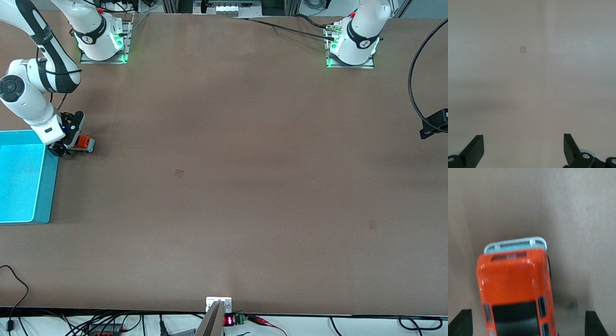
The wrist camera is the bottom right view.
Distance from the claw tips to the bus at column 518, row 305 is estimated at 4.9 cm.
